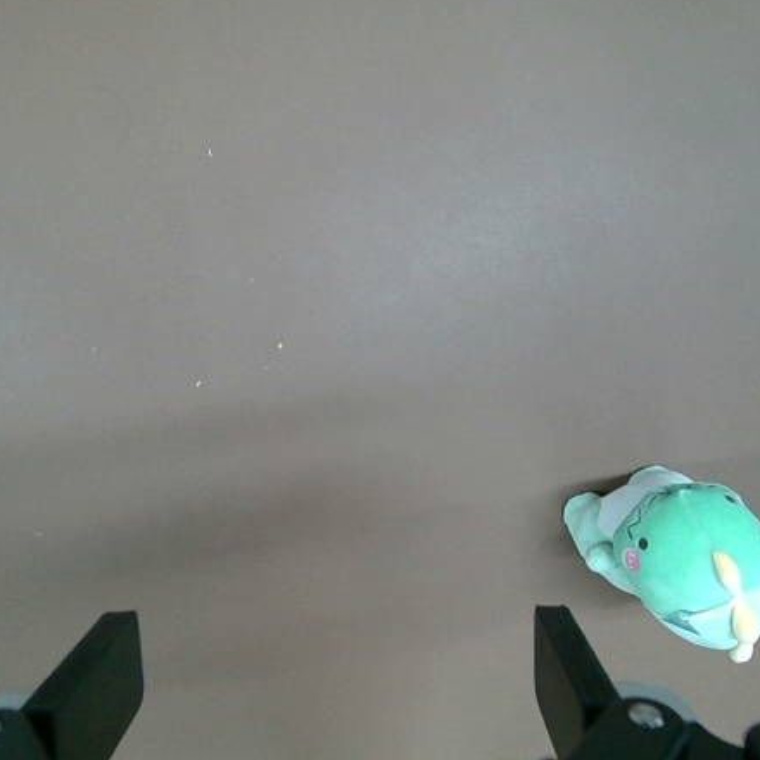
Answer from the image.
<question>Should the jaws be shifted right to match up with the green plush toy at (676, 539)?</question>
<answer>Yes</answer>
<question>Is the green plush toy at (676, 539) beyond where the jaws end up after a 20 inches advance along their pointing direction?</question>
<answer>No</answer>
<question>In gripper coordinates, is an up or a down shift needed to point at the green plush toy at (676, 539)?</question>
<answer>Down</answer>
